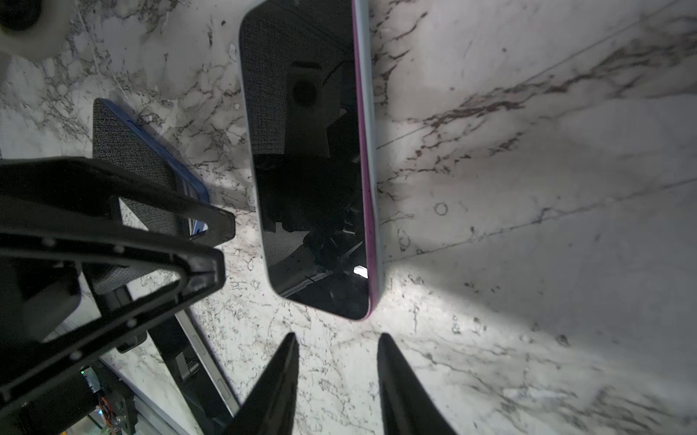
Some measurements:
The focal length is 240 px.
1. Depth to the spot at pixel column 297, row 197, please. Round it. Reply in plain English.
The estimated depth of the spot at pixel column 297, row 197 from the camera is 13 centimeters.
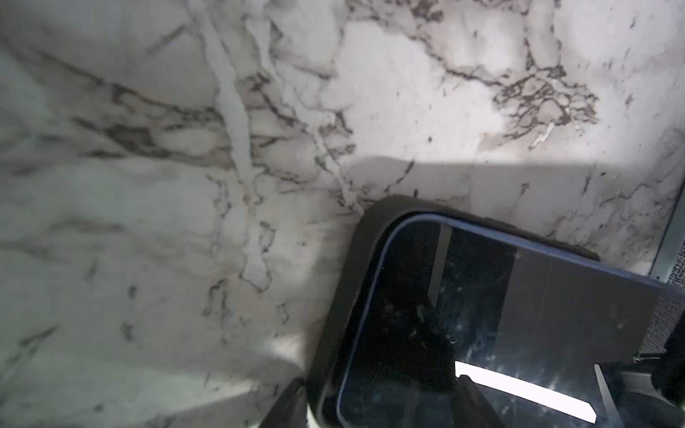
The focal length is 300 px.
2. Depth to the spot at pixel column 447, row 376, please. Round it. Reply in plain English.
The estimated depth of the spot at pixel column 447, row 376 from the camera is 10 centimeters.
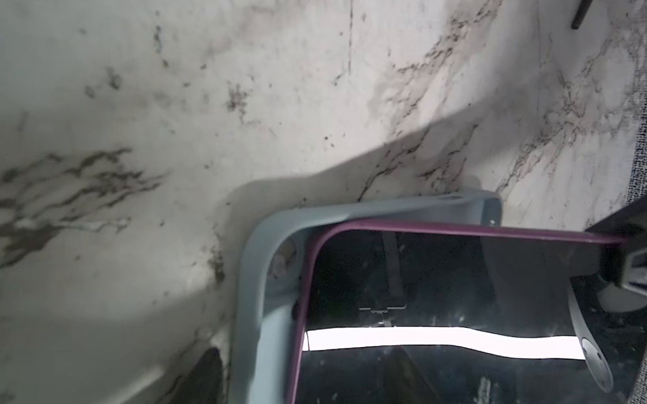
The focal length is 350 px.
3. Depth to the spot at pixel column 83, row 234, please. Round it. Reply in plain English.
The estimated depth of the spot at pixel column 83, row 234 from the camera is 7 centimeters.
